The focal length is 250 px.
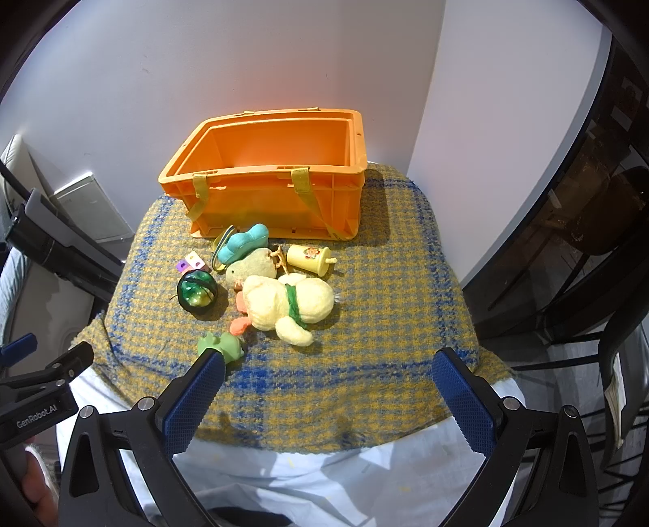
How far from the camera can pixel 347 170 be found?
0.271 meters

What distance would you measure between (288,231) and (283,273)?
0.070 meters

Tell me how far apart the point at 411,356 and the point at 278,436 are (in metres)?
0.196

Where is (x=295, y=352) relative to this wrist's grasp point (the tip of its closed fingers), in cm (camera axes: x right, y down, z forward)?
(-4.0, 5.7, 18.1)

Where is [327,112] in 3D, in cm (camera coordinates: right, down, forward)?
(0.3, -28.2, 35.4)

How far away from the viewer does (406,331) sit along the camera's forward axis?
12.55 inches

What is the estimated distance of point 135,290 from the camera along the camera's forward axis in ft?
1.162

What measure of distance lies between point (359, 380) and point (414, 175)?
0.449 metres

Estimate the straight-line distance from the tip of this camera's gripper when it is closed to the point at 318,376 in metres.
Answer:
0.184

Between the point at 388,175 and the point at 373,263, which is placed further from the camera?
the point at 388,175

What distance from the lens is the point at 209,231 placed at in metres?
0.399

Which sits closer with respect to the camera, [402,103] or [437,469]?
[437,469]

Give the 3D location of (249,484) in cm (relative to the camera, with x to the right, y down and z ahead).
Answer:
(-9.6, 25.8, 22.5)

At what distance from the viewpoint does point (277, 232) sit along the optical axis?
39.4 centimetres

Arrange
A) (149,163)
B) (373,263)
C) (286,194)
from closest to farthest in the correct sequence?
(286,194) → (373,263) → (149,163)

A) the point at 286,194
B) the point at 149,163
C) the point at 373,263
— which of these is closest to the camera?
the point at 286,194

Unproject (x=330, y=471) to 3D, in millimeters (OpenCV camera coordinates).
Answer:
(6, 228, 233)

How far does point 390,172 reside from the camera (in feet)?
1.570

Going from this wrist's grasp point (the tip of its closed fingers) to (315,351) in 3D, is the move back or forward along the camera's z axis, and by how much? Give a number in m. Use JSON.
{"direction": "forward", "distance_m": 0.181}

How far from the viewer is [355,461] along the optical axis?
23.6 cm

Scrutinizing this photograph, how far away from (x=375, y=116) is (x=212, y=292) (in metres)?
0.448

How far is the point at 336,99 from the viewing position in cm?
39.7

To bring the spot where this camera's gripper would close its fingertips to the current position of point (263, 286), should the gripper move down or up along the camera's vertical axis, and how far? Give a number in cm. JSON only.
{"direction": "up", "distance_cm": 2.8}

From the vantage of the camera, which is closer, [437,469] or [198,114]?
[437,469]

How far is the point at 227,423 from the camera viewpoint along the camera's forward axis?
259mm

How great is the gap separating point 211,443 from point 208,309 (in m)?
0.190

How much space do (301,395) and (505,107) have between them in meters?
0.423
